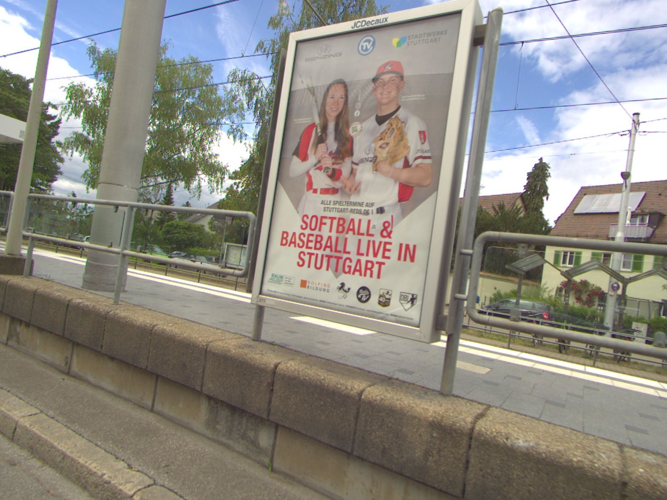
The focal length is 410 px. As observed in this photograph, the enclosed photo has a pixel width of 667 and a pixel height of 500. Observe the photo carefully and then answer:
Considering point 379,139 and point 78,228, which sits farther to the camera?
point 78,228

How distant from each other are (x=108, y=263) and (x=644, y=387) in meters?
10.2

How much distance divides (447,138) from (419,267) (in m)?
0.71

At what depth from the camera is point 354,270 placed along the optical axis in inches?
98.5

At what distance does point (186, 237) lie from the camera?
5002 cm

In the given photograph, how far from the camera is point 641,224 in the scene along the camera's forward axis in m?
28.0

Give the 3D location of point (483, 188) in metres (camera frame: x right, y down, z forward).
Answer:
(0.83, -0.33, 2.27)

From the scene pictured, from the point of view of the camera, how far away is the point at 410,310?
7.49ft

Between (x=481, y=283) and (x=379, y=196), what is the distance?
0.77 m

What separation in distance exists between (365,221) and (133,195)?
3.19 m

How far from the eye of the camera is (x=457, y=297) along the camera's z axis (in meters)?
2.18

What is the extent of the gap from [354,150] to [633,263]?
3349 centimetres

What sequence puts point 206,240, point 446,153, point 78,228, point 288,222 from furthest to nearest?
point 206,240 > point 78,228 > point 288,222 > point 446,153

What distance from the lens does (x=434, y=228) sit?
2.29 m

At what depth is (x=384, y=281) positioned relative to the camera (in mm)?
2403

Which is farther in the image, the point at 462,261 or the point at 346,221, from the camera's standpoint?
the point at 346,221

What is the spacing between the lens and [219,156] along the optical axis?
104ft

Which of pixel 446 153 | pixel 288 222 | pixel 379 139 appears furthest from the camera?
pixel 288 222

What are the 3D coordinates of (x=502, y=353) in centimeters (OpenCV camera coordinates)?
(424, 248, 1009)

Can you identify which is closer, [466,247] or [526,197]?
[466,247]

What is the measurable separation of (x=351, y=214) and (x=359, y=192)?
0.46ft

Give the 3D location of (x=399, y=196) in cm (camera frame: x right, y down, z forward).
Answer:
(39, -30, 239)

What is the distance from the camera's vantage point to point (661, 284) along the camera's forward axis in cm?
2684
